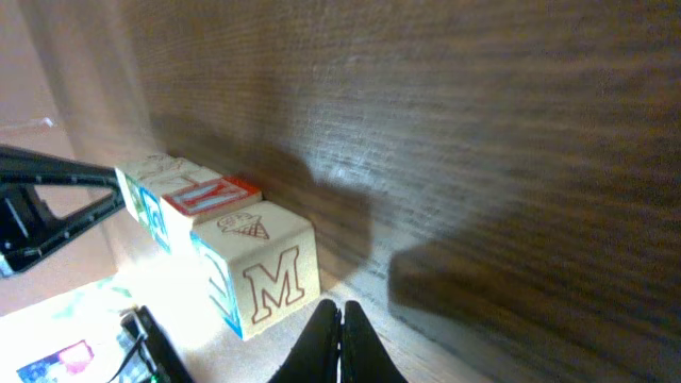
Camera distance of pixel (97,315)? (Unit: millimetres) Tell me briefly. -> Measured from the camera, pixel (97,315) is 2081 millimetres away.
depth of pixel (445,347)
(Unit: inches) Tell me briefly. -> In this image, the depth of pixel (445,347) is roughly 3.3 inches.
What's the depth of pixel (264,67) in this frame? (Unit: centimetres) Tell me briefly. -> From the lens, pixel (264,67) is about 10.8 centimetres away.
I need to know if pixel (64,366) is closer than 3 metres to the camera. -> yes
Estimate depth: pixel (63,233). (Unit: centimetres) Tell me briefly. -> Pixel (63,233) sits 20.3 centimetres from the camera.
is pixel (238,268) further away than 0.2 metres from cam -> no
